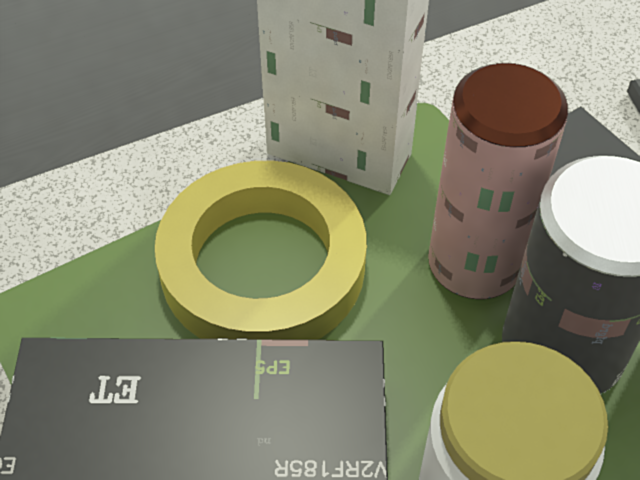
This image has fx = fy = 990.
| nearer the camera, the spot at pixel (x=214, y=117) or the can near (x=494, y=176) | The can near (x=494, y=176) |
| estimated 3D distance, the spot at pixel (x=62, y=144) to the can near (x=494, y=176) | 669 mm |
| line length the spot at pixel (x=331, y=434) to the spot at pixel (x=590, y=10) | 385 mm |
| camera range to the spot at pixel (x=606, y=266) | 414 mm |
| measured depth of the spot at pixel (x=590, y=10) | 688 mm |
| closest to lens, the spot at pixel (x=44, y=367) or the spot at pixel (x=62, y=144) | The spot at pixel (x=44, y=367) |
